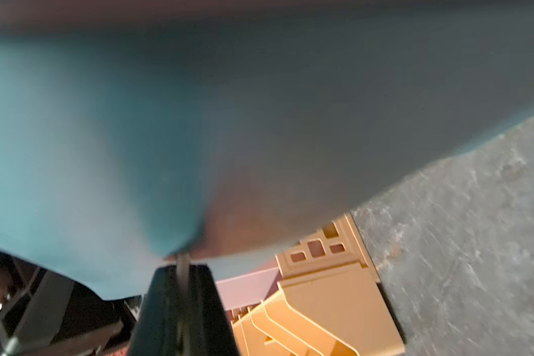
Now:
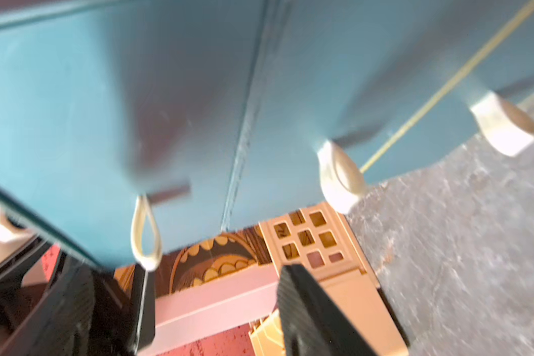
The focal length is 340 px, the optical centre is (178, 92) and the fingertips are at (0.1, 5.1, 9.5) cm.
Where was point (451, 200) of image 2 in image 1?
[477, 193]
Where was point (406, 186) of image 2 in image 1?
[425, 177]
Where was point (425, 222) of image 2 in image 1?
[442, 215]
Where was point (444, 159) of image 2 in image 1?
[476, 148]
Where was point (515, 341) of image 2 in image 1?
[532, 340]
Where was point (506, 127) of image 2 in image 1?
out of view
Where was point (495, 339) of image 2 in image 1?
[509, 337]
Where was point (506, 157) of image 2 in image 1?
out of view
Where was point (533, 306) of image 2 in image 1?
out of view
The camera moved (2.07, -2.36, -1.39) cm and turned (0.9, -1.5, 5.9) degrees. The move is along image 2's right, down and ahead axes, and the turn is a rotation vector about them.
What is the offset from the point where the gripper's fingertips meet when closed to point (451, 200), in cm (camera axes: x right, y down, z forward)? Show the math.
Same point in image 1: (477, 193)
Lens distortion: small
With the camera's turn undone = (477, 193) rotated by (-0.9, 1.5, -5.9) degrees = (504, 169)
Disparity in x = 504 − 451 = 53 px
Pixels from centre = 504 − 178 = 326 px
Depth = (focal length × move right − pixels from centre × move ahead) ÷ disparity = (340 × 2.07 − 326 × (-1.39)) ÷ 53 = (703.8 − (-453.14)) ÷ 53 = 1156.94 ÷ 53 = 21.8 cm
Right of the camera ≈ 17.5 cm
Down from the camera ≈ 6.5 cm
Offset = (right, down, depth) − fingertips = (17.5, 6.5, 21.8) − (0.1, 5.1, 9.5) = (17.4, 1.4, 12.3) cm
Between the fingers? no
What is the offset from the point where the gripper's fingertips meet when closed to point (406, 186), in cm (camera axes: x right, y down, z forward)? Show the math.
Same point in image 1: (425, 177)
Lens distortion: small
With the camera's turn undone = (425, 177) rotated by (-0.9, 1.5, -5.9) degrees = (448, 157)
Disparity in x = 448 − 406 = 42 px
Pixels from centre = 448 − 178 = 270 px
Depth = (focal length × move right − pixels from centre × move ahead) ÷ disparity = (340 × 2.07 − 270 × (-1.39)) ÷ 42 = (703.8 − (-375.3)) ÷ 42 = 1079.1 ÷ 42 = 25.7 cm
Right of the camera ≈ 17.3 cm
Down from the camera ≈ 6.6 cm
Offset = (right, down, depth) − fingertips = (17.3, 6.6, 25.7) − (0.1, 5.1, 9.5) = (17.2, 1.5, 16.2) cm
Between the fingers? no
